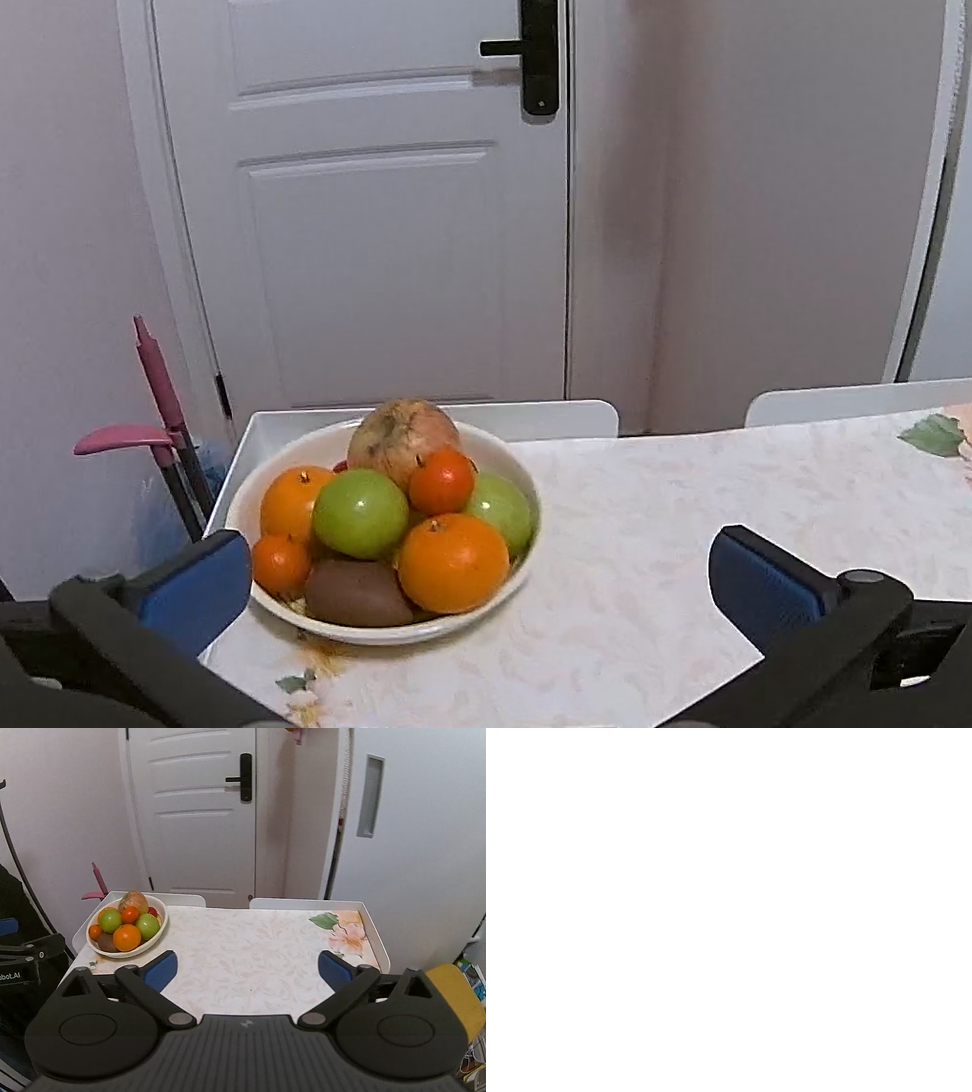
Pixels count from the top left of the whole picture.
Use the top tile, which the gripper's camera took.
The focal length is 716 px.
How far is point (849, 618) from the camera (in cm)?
8.1
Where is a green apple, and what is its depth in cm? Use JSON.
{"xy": [362, 521], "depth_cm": 36.8}
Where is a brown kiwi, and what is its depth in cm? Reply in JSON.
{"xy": [357, 593], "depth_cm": 36.2}
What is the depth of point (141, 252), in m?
1.240
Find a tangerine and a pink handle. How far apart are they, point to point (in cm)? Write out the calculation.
Tangerine: at (440, 481), depth ~ 38.1 cm
Pink handle: at (157, 381), depth ~ 59.8 cm
Difference in the image plane ~ 27.5 cm
Depth difference = 59.8 - 38.1 = 21.7 cm
Straight-line distance = sqrt(difference in the image plane**2 + depth difference**2) = sqrt(27.5**2 + 21.7**2) = 35.0 cm
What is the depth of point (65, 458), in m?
0.949
